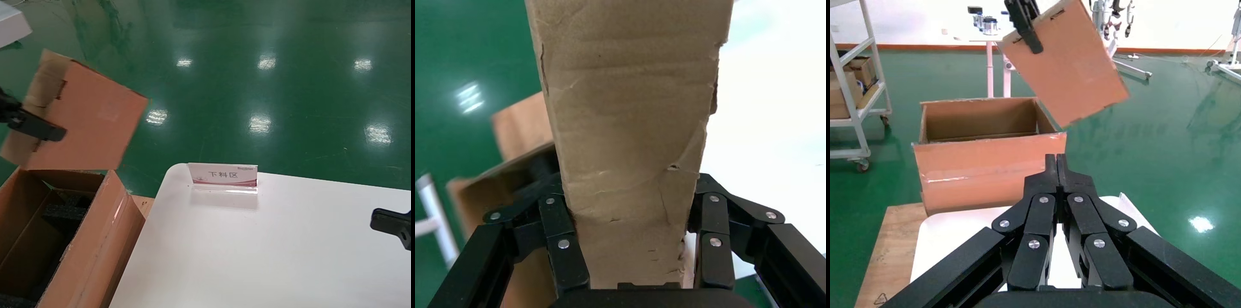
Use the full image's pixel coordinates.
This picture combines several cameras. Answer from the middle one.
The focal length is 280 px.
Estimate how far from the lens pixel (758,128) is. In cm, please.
55.8 cm.

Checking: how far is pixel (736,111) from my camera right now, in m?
0.563 m.

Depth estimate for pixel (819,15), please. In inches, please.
21.3 in.

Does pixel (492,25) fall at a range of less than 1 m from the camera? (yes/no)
Yes.

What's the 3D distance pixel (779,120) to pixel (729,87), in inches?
4.5 in.

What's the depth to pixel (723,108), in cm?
56.7 cm.

